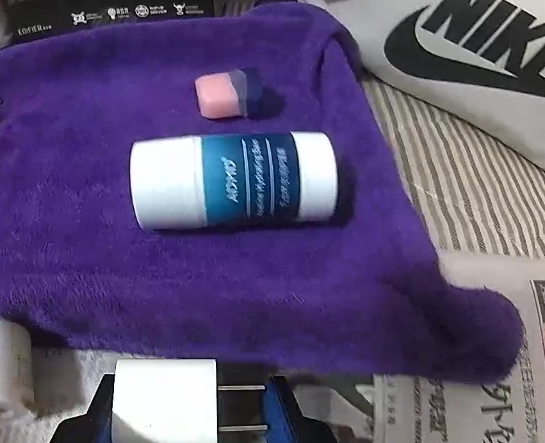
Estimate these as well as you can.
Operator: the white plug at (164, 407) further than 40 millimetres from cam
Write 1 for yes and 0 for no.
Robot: 1
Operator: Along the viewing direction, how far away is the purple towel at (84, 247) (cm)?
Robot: 15.2 centimetres
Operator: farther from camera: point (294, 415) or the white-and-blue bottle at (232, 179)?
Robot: The white-and-blue bottle at (232, 179)
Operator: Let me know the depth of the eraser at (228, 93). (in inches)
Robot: 8.0 inches
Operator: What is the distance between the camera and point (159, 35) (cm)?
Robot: 23.7 centimetres
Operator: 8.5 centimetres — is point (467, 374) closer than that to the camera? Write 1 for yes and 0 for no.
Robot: 0
